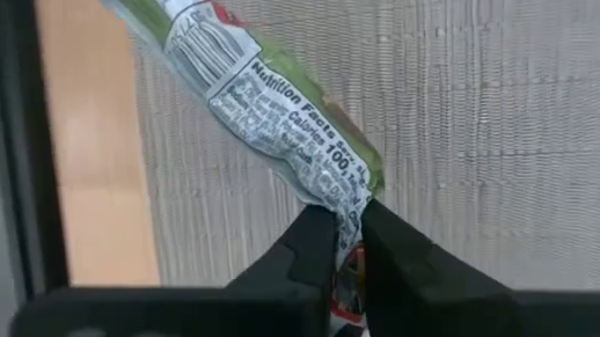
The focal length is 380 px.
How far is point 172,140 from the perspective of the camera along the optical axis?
0.531 ft

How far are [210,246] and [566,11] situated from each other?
0.523 feet

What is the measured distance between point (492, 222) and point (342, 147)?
0.248 ft

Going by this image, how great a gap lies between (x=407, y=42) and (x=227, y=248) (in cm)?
11.0

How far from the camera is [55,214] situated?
0.188 m

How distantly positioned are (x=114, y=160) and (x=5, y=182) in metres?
0.061

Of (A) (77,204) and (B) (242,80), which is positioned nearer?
(B) (242,80)

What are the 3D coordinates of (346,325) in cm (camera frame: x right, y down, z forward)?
(1.2, 3.9, 9.3)

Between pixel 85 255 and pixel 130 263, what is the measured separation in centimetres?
2.6

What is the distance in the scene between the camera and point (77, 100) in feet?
0.565

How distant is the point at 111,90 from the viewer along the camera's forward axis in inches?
6.54

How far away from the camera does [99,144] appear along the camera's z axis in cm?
17.3

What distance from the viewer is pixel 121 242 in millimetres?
181

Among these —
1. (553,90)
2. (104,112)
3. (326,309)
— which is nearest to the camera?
(326,309)

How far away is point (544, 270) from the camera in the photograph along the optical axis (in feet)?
0.431

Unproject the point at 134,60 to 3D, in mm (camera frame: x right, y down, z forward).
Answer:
(-71, -46, 160)

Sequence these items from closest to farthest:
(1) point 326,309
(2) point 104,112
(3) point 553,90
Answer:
(1) point 326,309, (3) point 553,90, (2) point 104,112

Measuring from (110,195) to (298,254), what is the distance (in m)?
0.139

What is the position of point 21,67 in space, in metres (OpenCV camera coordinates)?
(-0.128, -0.046, 0.172)

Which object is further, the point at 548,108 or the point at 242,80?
the point at 548,108

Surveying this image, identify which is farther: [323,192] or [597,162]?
[597,162]

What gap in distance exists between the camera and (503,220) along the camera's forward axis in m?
0.132

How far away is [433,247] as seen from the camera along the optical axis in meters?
0.071
